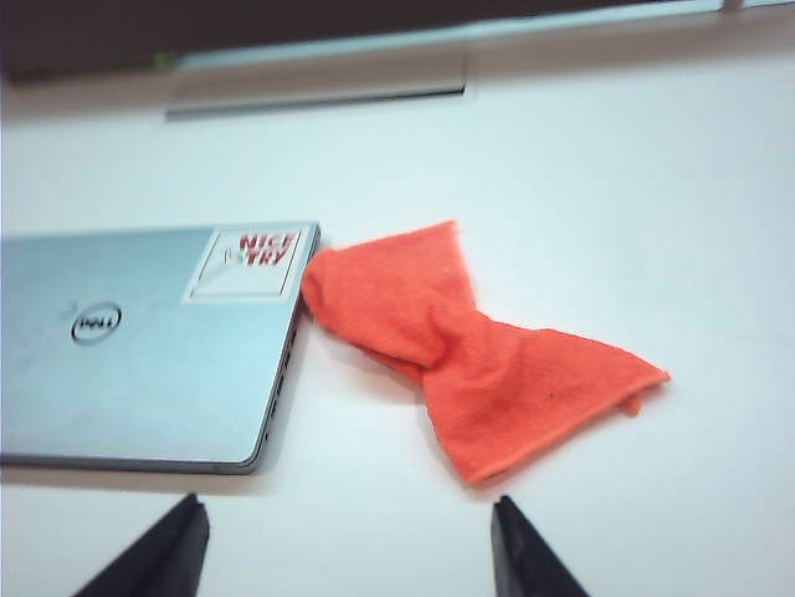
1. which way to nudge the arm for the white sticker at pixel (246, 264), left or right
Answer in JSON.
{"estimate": "left"}
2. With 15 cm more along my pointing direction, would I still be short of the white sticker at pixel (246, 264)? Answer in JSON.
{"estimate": true}
